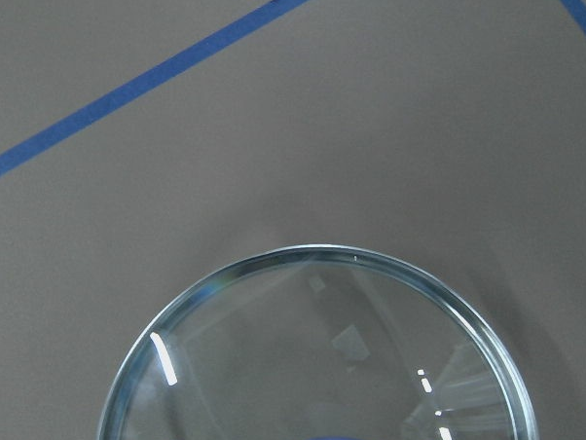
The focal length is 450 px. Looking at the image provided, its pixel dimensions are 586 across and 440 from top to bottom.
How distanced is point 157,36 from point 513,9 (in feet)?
0.631

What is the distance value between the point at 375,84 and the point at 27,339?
0.219m

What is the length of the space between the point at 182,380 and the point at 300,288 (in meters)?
0.072

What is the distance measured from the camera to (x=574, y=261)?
0.749 ft

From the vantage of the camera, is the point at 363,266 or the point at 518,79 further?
the point at 518,79

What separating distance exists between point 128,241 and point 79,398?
3.14 inches

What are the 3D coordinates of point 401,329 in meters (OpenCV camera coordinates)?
(0.052, 0.052, 0.216)

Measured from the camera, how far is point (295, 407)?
0.218m

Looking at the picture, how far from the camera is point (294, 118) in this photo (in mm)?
236

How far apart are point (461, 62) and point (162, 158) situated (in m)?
0.166

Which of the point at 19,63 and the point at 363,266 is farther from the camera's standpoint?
the point at 19,63

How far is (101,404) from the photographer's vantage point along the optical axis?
22.1 cm

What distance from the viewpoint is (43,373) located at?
0.222 metres

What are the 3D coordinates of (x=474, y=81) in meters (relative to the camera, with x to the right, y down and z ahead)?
(0.096, -0.073, 0.238)

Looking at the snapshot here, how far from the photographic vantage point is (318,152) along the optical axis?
0.234m

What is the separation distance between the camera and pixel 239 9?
242 millimetres

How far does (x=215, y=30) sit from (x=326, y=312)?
0.159 meters

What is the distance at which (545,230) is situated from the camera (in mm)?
230

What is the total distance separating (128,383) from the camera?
21.0 cm

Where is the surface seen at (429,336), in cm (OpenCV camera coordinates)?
(6.5, 5.5, 21.5)
